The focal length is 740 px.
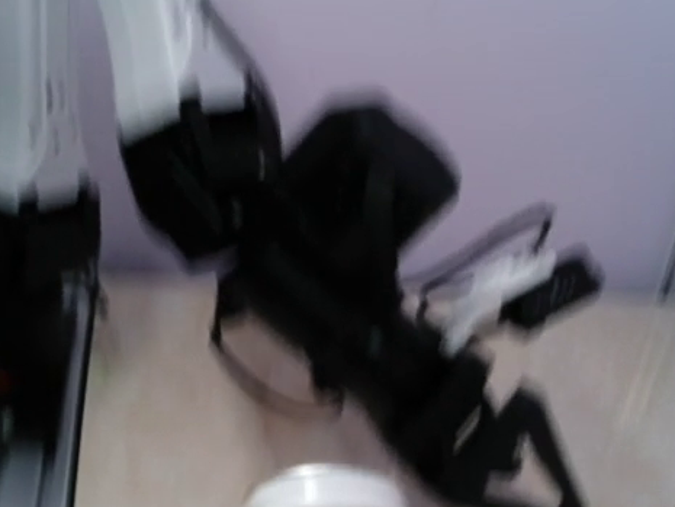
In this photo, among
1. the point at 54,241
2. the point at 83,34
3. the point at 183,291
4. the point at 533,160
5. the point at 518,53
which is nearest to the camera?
the point at 54,241

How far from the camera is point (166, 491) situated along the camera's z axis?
45.3 cm

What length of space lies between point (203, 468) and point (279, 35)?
0.43 metres

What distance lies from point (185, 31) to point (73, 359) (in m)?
0.32

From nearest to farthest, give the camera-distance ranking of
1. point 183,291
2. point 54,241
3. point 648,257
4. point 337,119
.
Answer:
point 337,119 → point 54,241 → point 183,291 → point 648,257

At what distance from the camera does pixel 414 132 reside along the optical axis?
34.9 cm

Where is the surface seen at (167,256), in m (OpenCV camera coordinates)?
(-0.180, 0.003, 0.774)

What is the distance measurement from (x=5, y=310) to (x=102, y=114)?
0.899ft

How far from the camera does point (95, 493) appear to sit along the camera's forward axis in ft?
1.44

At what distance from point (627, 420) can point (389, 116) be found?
419 mm

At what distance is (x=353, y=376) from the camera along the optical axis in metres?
0.36

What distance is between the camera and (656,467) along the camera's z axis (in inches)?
21.96

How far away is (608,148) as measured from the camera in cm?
85.4

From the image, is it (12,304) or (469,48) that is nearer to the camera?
(12,304)

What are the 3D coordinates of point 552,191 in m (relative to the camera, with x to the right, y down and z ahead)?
(0.253, -0.074, 0.856)

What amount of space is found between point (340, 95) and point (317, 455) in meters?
0.39

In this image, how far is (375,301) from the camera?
35.6cm

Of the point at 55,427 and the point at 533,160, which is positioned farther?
the point at 533,160

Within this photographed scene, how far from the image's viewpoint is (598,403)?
64.1 centimetres

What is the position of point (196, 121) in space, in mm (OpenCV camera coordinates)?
(-69, -65, 357)

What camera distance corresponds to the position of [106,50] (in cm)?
67.5

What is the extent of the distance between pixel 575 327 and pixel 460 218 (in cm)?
17.7

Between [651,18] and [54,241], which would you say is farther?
[651,18]
